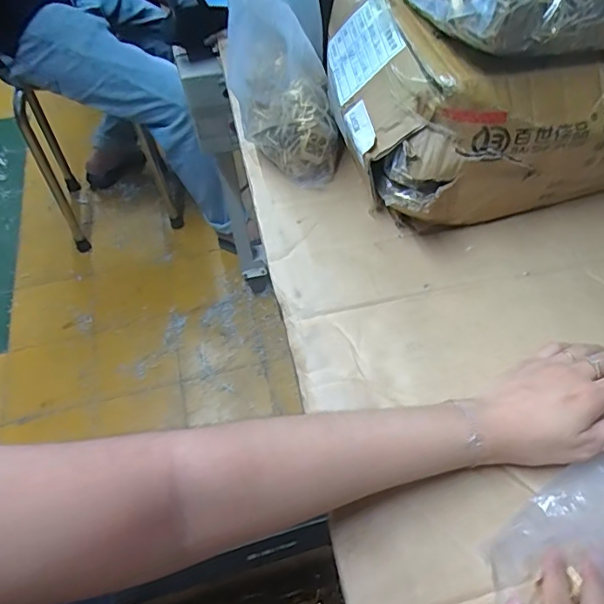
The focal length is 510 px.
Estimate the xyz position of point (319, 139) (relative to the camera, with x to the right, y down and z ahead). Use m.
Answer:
(0.019, -0.168, 0.534)

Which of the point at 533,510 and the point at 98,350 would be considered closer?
the point at 533,510

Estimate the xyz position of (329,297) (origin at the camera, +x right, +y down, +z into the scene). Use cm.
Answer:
(2.6, -0.4, 47.2)

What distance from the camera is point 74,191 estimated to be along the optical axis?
5.279 ft

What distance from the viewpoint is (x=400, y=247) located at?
19.83 inches

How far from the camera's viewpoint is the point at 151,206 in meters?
1.611

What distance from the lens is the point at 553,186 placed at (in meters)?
0.484

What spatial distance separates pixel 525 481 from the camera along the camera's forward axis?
361 mm

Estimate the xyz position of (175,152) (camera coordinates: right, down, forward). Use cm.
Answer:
(-27.7, -33.1, 118.1)

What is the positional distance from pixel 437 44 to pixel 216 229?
1037mm

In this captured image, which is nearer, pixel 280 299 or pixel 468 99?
pixel 468 99

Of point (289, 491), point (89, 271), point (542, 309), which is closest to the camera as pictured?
point (289, 491)

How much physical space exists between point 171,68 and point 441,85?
0.815m

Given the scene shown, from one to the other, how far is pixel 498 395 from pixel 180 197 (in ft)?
4.237

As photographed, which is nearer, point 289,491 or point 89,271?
point 289,491

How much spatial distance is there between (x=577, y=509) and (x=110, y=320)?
1.222m

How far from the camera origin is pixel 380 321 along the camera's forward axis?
1.484 feet

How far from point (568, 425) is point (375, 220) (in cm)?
27.4

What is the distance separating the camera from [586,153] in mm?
449

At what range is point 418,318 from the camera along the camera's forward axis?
0.453 metres

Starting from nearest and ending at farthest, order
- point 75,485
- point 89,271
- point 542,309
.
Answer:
point 75,485 → point 542,309 → point 89,271

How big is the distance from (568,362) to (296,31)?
35.9 cm

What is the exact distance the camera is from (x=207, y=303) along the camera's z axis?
4.448 feet
